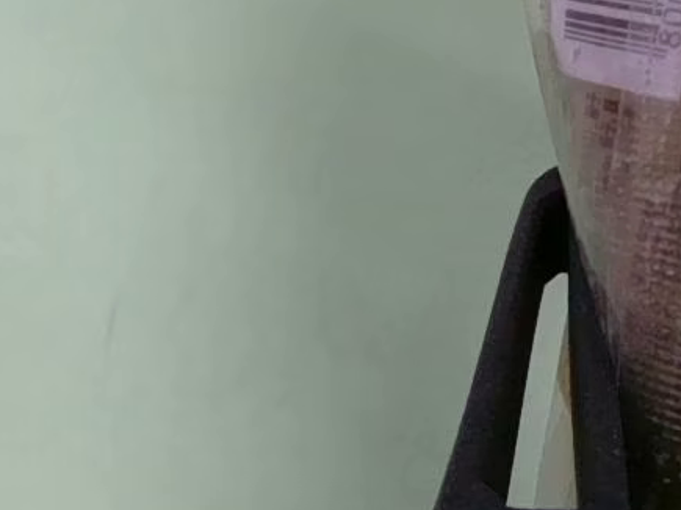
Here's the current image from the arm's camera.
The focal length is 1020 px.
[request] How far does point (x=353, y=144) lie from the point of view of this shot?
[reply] From the lens, point (x=353, y=144) is about 25.9 cm away.
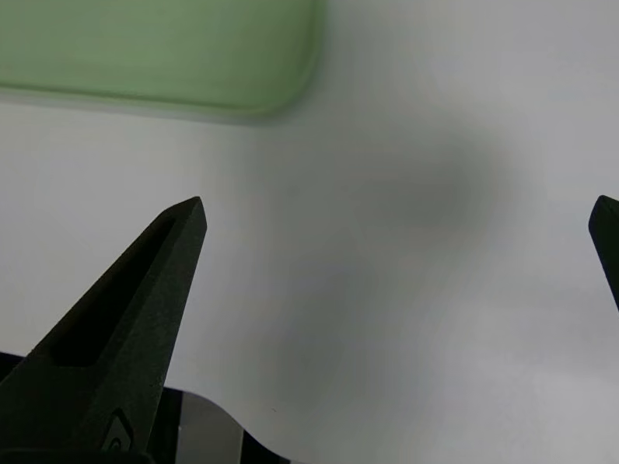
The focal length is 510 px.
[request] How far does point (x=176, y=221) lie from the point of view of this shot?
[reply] From the lens, point (x=176, y=221) is about 10.8 cm away.
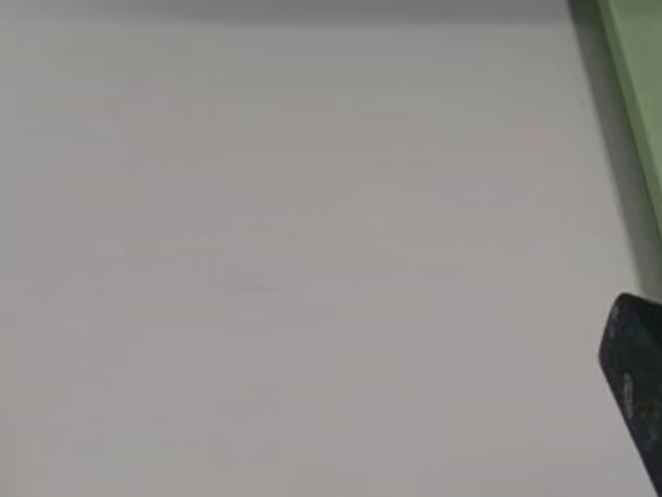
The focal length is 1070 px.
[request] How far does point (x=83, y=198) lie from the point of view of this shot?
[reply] From the lens, point (x=83, y=198) is about 37.6 cm away.
